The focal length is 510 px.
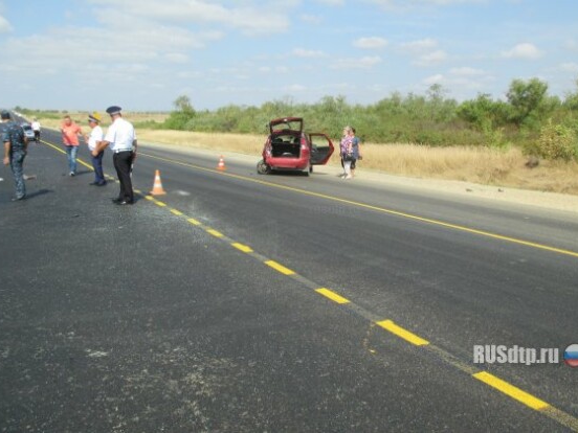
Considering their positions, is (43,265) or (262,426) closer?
(262,426)

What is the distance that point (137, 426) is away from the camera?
9.95ft

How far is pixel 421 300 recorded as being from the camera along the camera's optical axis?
5.16 meters

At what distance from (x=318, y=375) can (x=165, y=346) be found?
1.31 m

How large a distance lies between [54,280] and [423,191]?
12.5 meters

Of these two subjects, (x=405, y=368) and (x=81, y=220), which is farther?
(x=81, y=220)

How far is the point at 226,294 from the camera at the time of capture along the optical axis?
537cm

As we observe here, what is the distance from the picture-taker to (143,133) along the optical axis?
237 feet

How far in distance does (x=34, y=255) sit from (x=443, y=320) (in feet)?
18.0

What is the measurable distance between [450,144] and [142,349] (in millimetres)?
35154

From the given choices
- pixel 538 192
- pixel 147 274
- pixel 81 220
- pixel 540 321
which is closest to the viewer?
pixel 540 321

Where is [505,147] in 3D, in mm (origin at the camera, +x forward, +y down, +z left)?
(23448, -3202, -10094)

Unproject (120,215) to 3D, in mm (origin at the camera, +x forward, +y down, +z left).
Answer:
(10068, -11, 3287)

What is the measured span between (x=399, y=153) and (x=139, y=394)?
22.7 m

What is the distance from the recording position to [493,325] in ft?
14.8

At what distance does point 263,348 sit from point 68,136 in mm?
15175

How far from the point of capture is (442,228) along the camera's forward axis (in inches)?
369

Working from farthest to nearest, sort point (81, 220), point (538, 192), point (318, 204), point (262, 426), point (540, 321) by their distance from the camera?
point (538, 192), point (318, 204), point (81, 220), point (540, 321), point (262, 426)

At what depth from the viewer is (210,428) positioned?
3004 mm

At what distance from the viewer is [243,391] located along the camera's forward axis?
3.40 m

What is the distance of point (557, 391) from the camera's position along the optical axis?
338cm

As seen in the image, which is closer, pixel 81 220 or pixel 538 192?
pixel 81 220

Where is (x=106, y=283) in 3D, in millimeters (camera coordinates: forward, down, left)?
(5770, 757, 2046)
